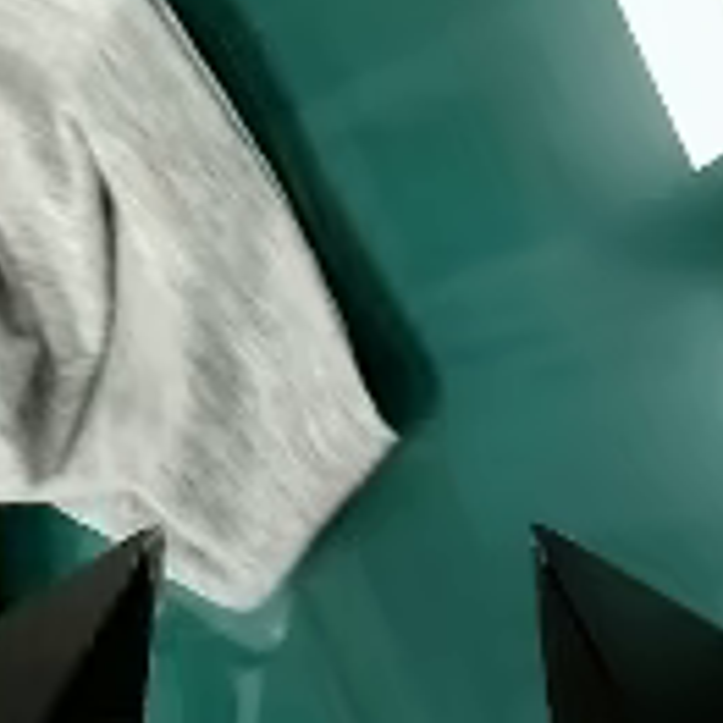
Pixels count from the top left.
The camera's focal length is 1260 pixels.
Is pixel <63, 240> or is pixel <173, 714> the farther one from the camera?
pixel <173, 714>
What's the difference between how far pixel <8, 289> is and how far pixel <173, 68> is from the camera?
about 0.047 metres
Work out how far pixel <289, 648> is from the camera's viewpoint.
about 0.278 metres
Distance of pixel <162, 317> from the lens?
about 0.249 metres
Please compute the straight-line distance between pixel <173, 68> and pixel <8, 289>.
about 0.074 metres
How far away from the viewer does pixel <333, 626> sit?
about 0.267 metres
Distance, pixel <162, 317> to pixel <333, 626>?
about 0.075 metres
